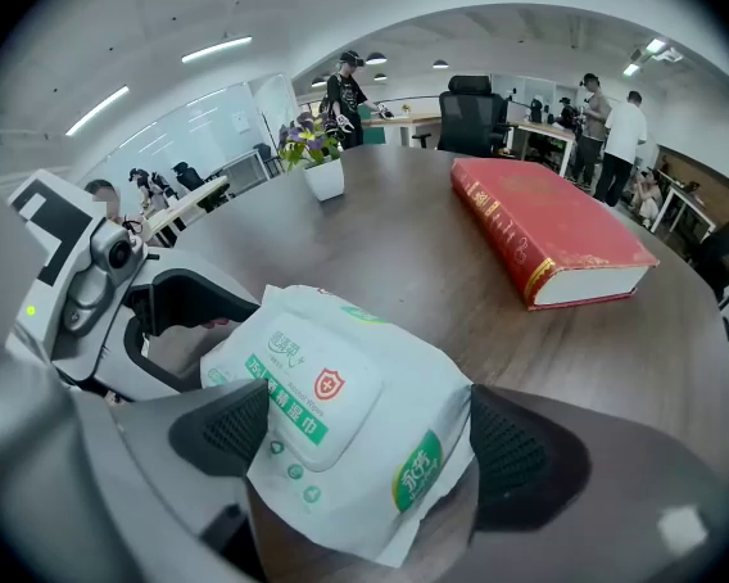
Locate the white plastic wet wipes pack with one point. If it isn't there, say "can't see it".
(342, 421)
Tell me how far into the scene the spot at pixel (430, 403) sits, measured from the camera. Answer in centimetres.
approx. 8.3 cm
